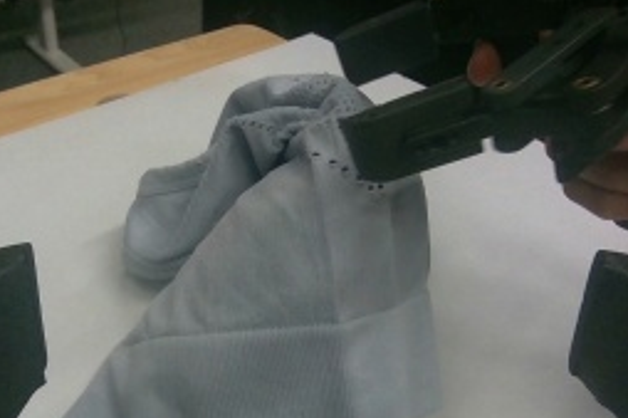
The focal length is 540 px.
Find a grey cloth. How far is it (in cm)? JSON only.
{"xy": [270, 372], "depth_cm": 20.7}
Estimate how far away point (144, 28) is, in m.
2.079
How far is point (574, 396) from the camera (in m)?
0.291
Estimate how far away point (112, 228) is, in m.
0.343
